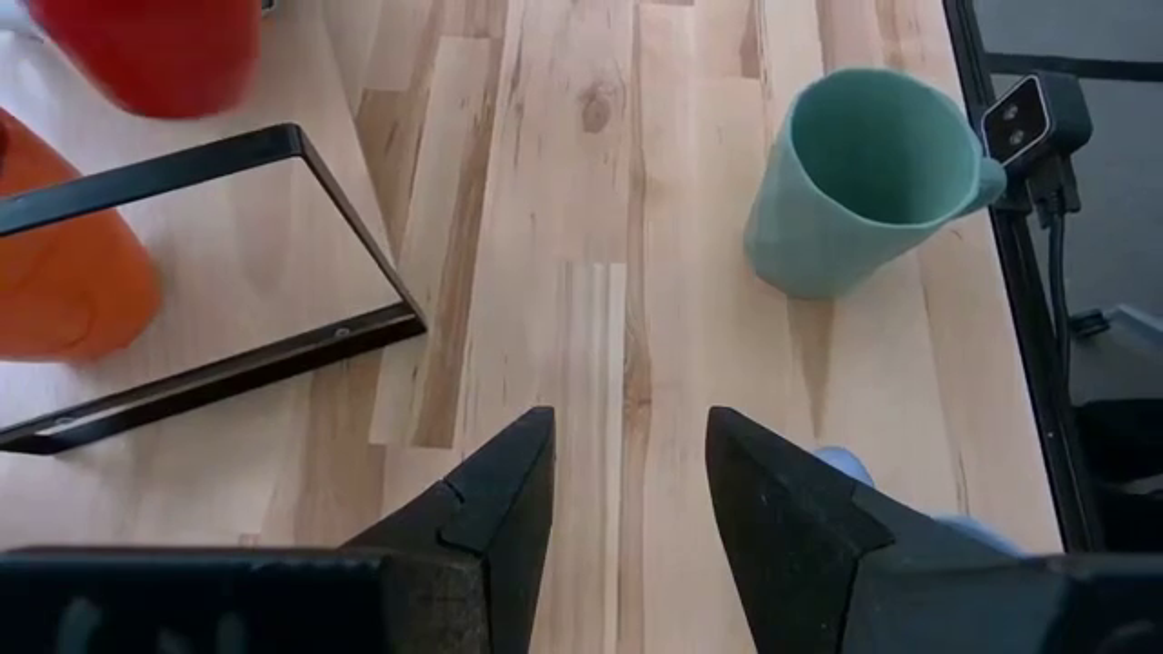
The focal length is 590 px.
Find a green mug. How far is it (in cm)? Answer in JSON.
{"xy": [882, 171], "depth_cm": 31.6}
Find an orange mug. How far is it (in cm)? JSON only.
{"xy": [79, 275], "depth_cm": 23.3}
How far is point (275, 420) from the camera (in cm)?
30.9
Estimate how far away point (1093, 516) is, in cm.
30.4
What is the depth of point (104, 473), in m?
0.297
